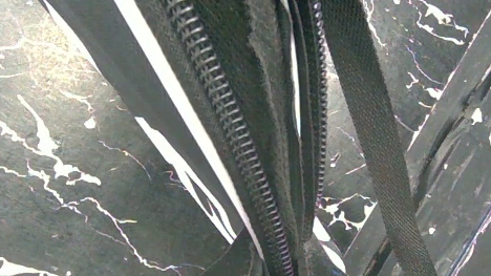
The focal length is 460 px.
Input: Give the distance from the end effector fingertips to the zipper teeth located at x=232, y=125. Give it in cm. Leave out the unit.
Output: 7
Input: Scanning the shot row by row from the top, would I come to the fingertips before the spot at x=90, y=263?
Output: yes
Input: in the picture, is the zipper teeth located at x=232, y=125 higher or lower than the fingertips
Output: higher
